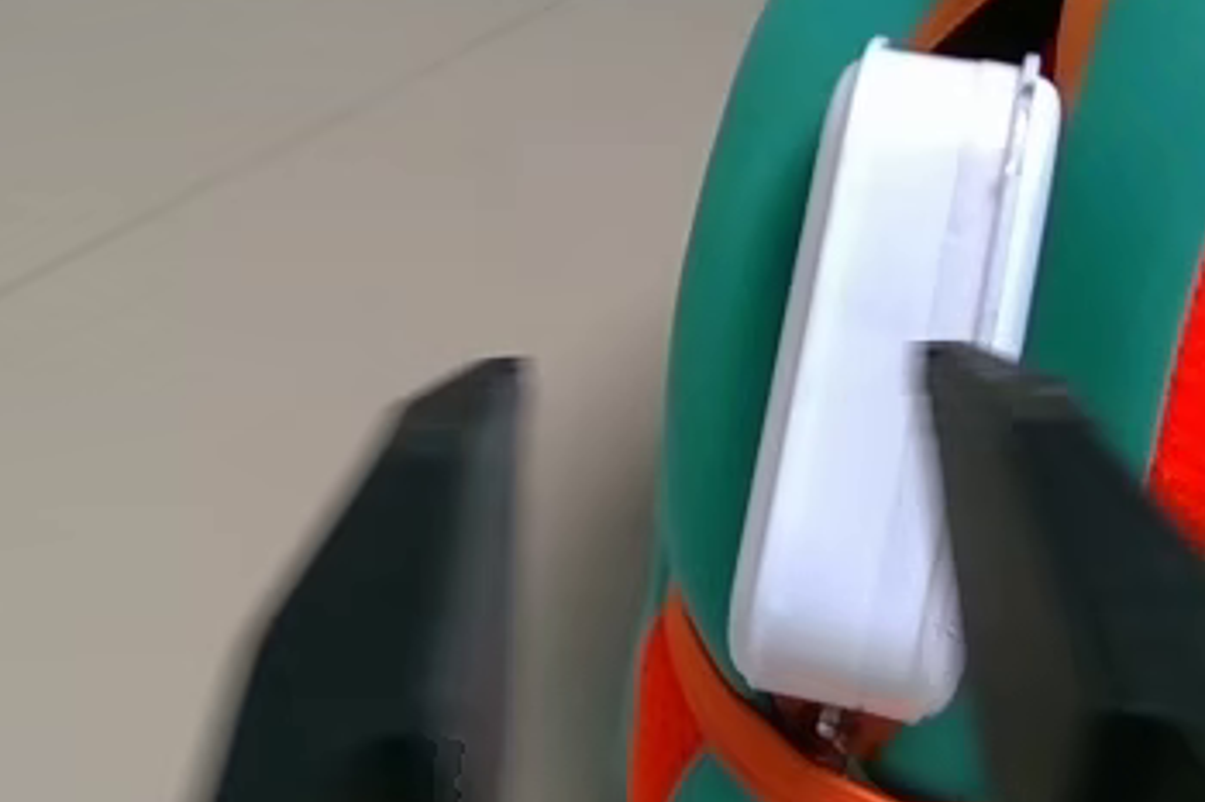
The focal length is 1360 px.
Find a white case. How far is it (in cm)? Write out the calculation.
Location: (938, 153)
Endpoints: (831, 702), (956, 60)
Apparent size = √((956 − 831)² + (702 − 60)²) = 654 px
Real size ≈ 8.8 cm
Depth = focal length × real size ÷ apparent size = 1360 × 8.8 ÷ 654 = 18.3 cm
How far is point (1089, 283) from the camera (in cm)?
18.5
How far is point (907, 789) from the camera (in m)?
0.214
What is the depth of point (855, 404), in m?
0.175
